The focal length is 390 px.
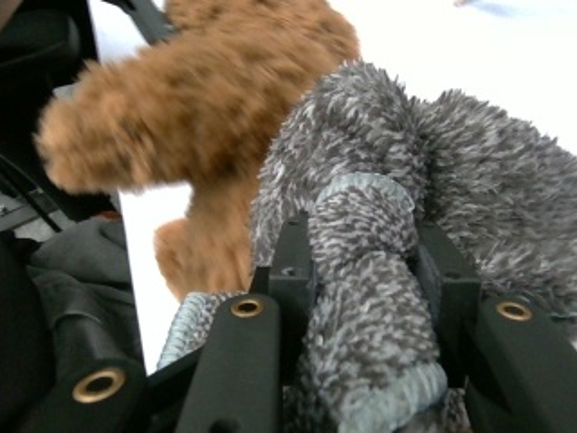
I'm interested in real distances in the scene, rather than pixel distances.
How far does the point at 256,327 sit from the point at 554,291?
0.238 ft

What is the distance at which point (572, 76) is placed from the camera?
24.8 cm

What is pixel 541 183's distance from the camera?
0.10 meters

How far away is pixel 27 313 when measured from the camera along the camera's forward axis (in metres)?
0.29

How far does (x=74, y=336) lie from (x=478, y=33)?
1.268ft

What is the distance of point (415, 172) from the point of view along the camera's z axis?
10.6 cm

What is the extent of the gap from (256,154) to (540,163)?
10.7 centimetres

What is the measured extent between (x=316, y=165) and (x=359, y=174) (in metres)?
0.01

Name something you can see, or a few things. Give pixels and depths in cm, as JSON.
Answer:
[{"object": "grey garment", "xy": [478, 190], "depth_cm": 10.9}]

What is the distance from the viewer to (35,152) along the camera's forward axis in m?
0.48

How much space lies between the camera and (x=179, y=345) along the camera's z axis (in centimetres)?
8.3

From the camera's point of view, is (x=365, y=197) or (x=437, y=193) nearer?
(x=365, y=197)

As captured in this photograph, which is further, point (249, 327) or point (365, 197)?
point (365, 197)

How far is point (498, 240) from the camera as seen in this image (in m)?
0.10

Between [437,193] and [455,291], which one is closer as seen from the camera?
[455,291]

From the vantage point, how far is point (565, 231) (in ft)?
0.30

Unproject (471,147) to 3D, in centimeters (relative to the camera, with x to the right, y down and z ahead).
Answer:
(5.6, -2.1, 11.6)

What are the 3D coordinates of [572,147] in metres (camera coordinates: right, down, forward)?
(0.172, -0.042, 0.223)
